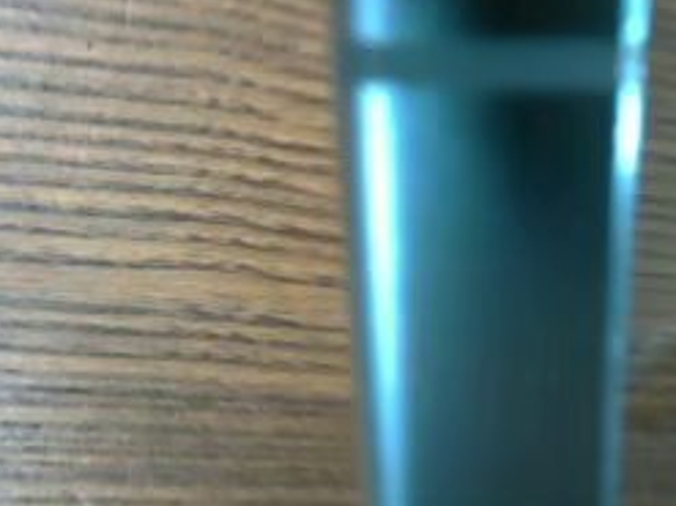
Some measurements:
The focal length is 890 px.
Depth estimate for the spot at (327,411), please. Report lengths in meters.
0.12

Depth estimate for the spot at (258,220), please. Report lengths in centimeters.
12

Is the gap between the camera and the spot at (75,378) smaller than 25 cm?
Yes.

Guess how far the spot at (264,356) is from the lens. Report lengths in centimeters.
12

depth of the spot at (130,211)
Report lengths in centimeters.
12

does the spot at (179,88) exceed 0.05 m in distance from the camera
Yes.

